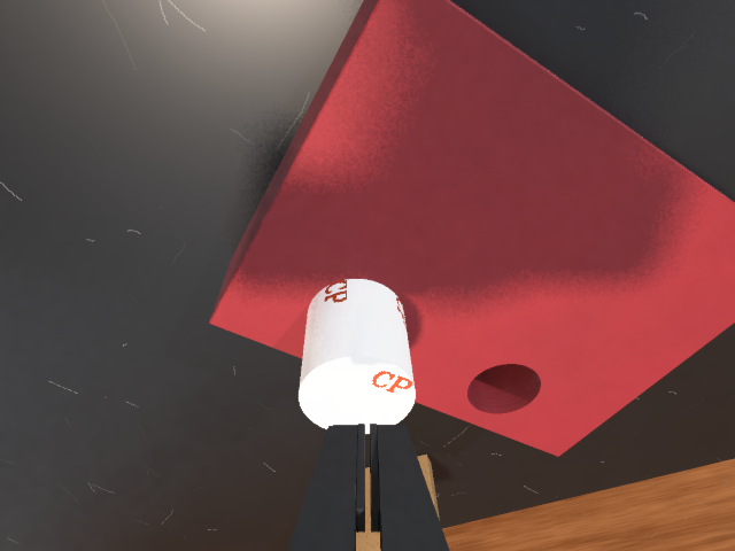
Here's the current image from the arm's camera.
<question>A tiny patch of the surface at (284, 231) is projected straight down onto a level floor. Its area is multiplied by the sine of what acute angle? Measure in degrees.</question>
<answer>90</answer>
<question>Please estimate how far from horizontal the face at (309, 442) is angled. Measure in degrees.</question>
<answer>0</answer>
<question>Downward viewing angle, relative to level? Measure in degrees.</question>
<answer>55</answer>
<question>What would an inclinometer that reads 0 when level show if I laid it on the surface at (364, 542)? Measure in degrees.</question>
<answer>90</answer>
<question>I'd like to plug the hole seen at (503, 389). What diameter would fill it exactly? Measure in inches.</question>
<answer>1.1</answer>
